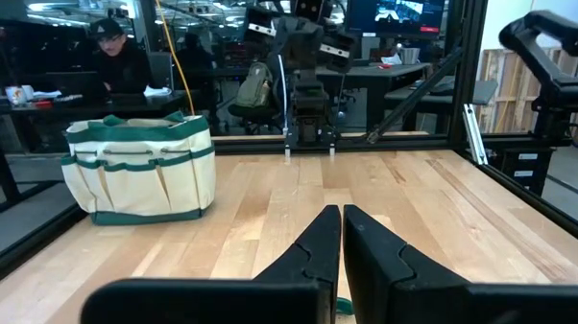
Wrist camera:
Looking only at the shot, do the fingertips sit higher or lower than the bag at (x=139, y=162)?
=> lower
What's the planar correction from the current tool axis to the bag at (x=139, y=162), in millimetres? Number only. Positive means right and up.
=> (-239, -84)
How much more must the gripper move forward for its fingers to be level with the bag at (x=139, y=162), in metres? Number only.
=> 0.292
